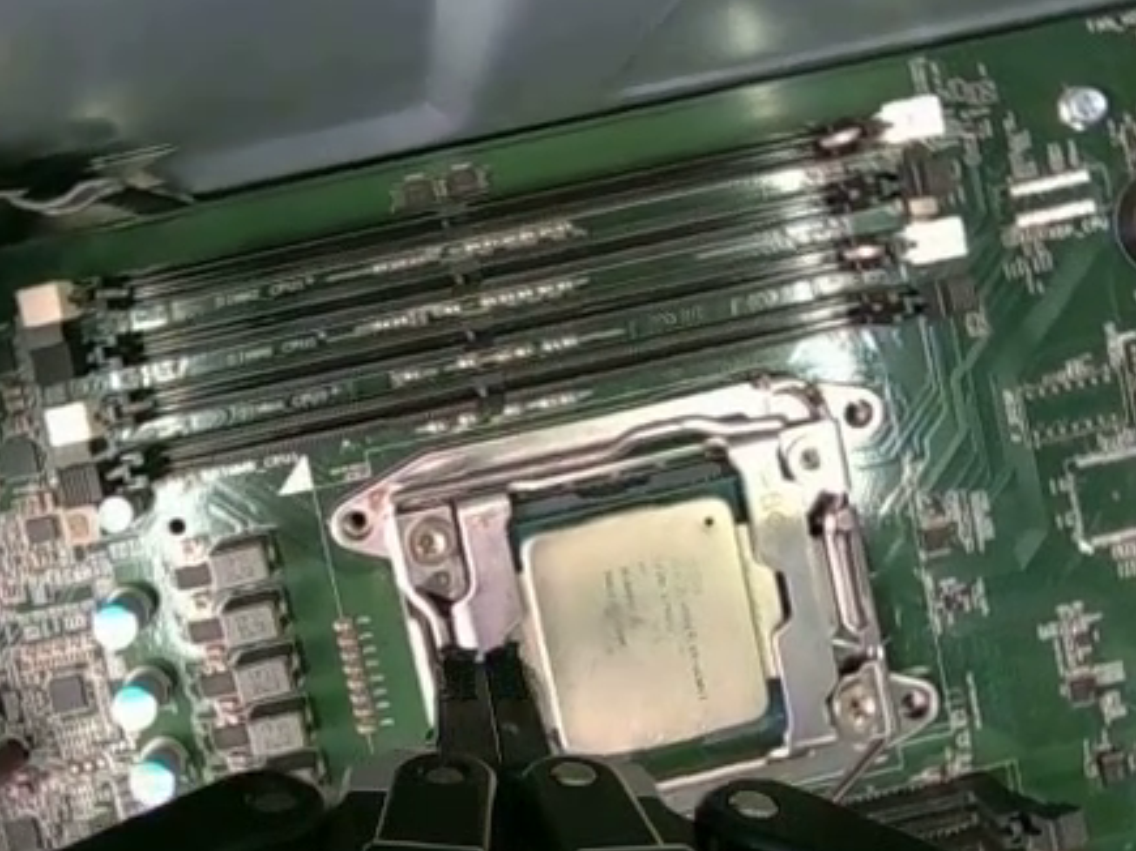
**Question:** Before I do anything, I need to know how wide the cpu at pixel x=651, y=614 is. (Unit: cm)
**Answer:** Approx. 4.4 cm.

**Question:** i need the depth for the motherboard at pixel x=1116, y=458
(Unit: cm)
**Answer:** Approx. 19.5 cm.

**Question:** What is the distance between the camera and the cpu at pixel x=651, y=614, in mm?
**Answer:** Approx. 186 mm.

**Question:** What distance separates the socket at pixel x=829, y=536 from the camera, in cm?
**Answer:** Approx. 18.8 cm.

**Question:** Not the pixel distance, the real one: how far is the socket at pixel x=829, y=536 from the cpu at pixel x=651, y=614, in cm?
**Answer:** Approx. 3.6 cm.

